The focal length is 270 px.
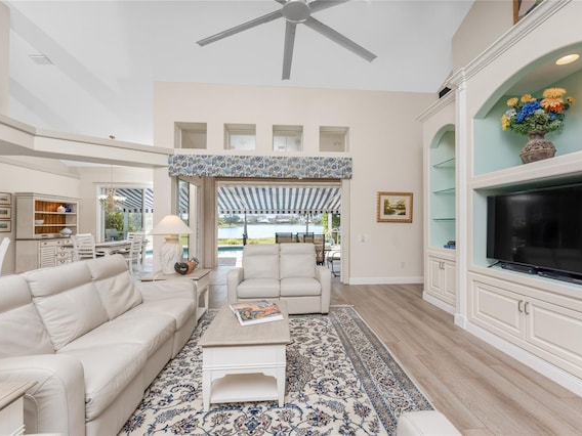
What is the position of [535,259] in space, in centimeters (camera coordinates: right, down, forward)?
(230, 39, 240)

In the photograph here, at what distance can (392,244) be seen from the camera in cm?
543

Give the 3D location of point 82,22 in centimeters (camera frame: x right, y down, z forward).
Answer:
(-300, -284, 407)

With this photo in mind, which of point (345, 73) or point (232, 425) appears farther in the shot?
point (345, 73)

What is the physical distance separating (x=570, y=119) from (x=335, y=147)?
4.49 meters

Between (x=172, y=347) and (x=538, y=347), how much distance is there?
3.16 metres

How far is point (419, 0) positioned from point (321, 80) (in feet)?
6.46

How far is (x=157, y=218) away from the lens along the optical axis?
5341 millimetres

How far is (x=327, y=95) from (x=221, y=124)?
2.21 m

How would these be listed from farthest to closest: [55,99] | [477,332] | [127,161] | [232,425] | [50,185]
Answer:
1. [50,185]
2. [55,99]
3. [127,161]
4. [477,332]
5. [232,425]

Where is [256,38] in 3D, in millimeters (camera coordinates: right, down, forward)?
(-555, -2994, 4523)

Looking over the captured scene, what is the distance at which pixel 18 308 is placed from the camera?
1.72m

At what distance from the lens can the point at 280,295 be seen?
356 cm

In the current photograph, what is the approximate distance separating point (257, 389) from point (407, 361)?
136 cm

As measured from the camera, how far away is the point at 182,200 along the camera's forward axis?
5893 mm

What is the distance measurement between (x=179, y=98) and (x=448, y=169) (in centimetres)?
507

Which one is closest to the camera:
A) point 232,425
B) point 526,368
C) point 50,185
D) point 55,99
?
point 232,425

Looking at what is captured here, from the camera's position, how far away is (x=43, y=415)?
4.19 feet

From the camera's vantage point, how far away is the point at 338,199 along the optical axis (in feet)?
34.2

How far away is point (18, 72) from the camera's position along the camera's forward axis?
5066 mm

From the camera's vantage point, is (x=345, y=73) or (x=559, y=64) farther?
(x=345, y=73)

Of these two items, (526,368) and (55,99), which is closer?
(526,368)

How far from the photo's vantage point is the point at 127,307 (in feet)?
8.55
